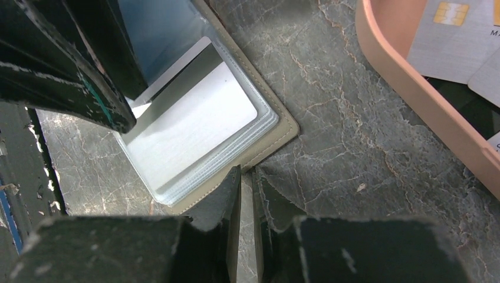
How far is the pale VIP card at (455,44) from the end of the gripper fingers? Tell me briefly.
11.5 centimeters away.
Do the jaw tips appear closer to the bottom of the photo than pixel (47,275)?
No.
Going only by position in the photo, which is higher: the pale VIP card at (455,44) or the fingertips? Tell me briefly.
The pale VIP card at (455,44) is higher in the photo.
